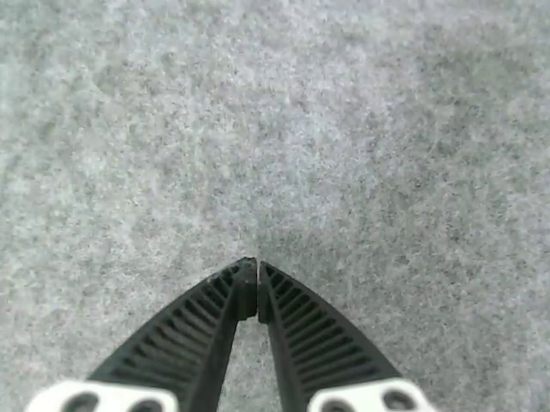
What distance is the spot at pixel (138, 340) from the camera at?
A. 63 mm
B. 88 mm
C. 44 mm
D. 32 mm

B

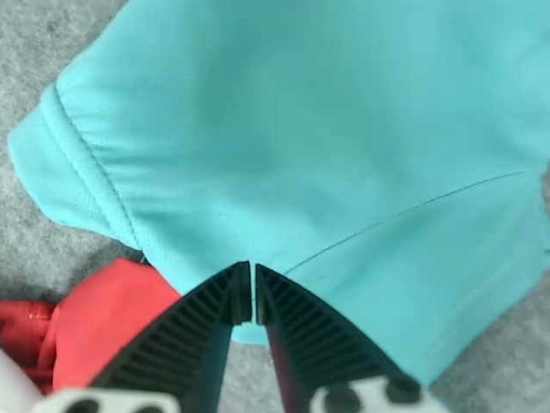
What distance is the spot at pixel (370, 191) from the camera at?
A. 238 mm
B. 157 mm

B

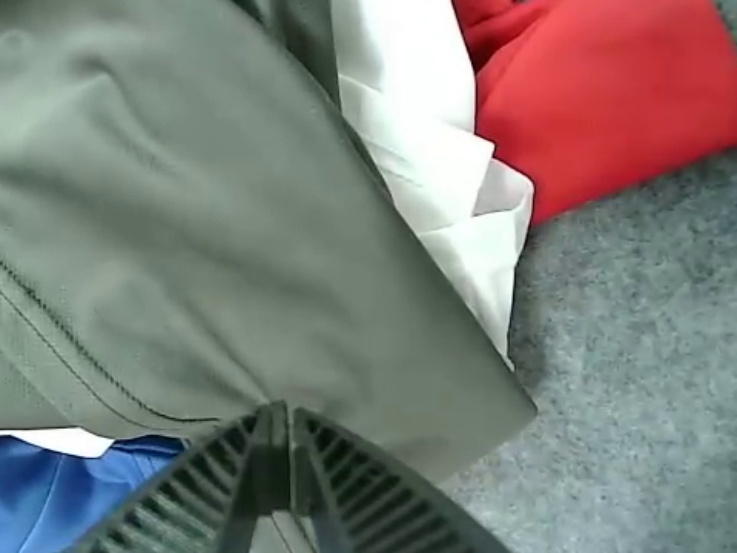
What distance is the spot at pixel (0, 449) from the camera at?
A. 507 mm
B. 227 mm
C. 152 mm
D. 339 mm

B

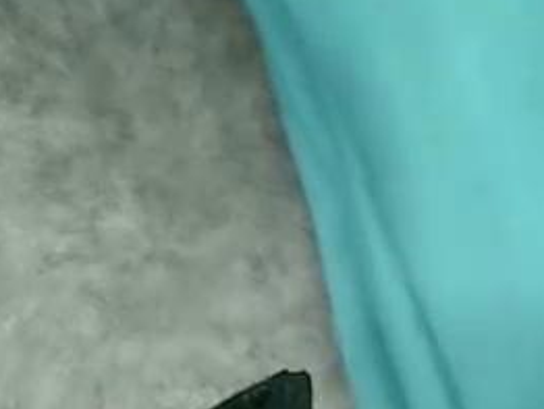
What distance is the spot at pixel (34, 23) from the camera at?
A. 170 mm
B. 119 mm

B

